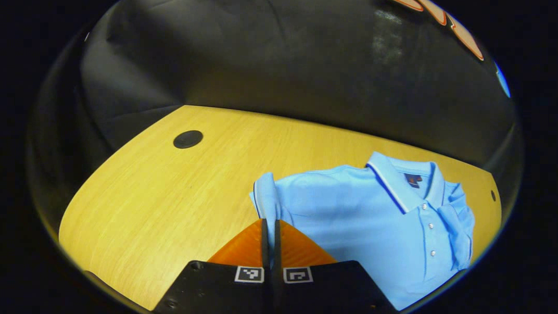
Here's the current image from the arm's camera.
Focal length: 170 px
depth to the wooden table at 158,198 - 15.4 cm
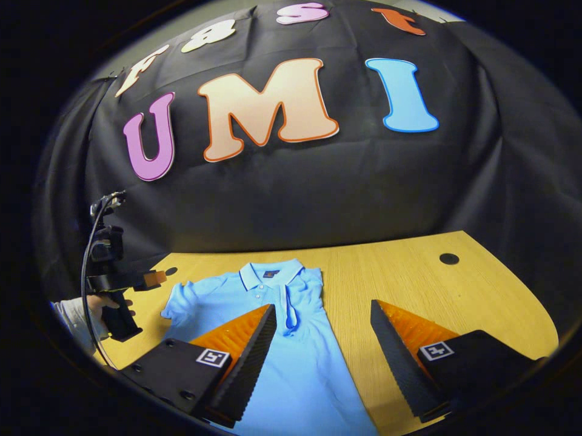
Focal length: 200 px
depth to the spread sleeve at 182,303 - 39.6 cm
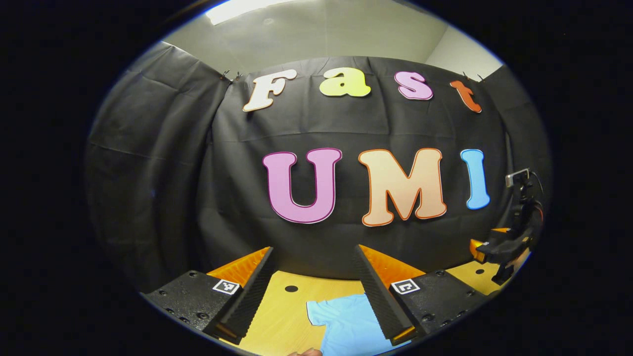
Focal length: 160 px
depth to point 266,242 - 59.6 cm
